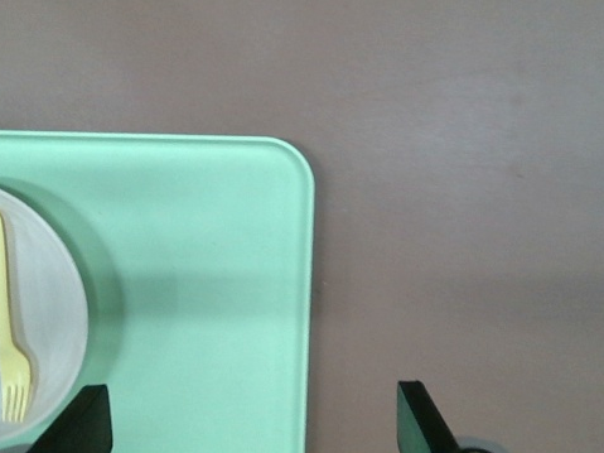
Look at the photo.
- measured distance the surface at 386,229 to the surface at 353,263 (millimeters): 34
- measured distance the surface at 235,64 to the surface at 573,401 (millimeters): 344
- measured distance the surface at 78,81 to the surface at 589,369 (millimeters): 422
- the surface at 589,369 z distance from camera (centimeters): 35.9
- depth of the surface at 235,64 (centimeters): 33.5
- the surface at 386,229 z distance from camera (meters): 0.349
